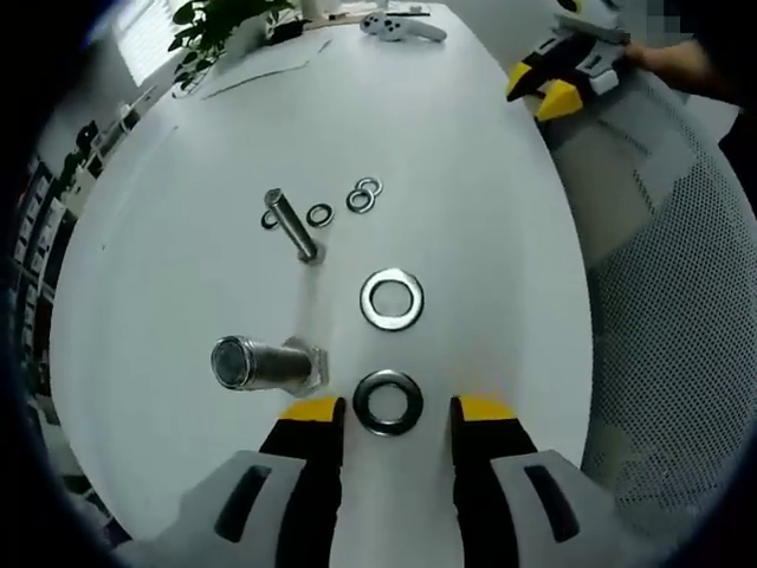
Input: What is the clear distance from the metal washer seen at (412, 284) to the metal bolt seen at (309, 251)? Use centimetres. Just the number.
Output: 3.2
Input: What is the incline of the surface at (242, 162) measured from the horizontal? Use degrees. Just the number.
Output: 0
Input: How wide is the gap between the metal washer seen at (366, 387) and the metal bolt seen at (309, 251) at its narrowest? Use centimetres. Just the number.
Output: 7.4
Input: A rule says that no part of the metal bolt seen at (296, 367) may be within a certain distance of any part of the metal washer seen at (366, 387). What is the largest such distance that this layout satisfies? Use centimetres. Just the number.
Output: 1.6
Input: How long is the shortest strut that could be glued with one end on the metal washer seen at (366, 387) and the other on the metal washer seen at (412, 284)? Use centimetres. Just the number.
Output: 2.2
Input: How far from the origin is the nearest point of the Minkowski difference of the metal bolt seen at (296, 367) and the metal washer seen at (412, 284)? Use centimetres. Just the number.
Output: 3.0
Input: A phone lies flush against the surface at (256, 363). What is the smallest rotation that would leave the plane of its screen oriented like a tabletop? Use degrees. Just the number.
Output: 89
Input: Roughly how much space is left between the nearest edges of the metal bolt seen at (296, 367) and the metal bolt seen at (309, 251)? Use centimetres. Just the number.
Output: 4.5
